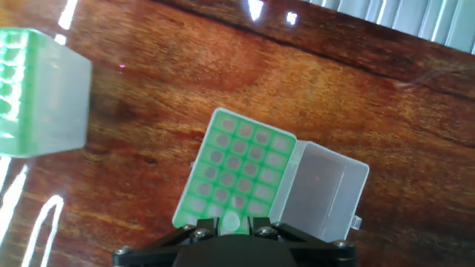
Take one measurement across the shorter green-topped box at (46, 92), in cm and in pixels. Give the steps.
Actual size ≈ 12.2 cm
Edge pixels: (46, 35), (46, 153)
Apparent size = 153 - 35 = 118 px
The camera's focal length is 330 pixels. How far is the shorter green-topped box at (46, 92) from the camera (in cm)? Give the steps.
Depth = focal length × actual size / apparent size = 330 × 12.2 / 118 = 34.1 cm
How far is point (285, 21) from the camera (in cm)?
46.1
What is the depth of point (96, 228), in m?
0.45
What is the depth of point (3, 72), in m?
0.32
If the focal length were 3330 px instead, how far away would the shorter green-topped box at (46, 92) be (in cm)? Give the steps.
Depth = focal length × actual size / apparent size = 3330 × 12.2 / 118 = 344.3 cm
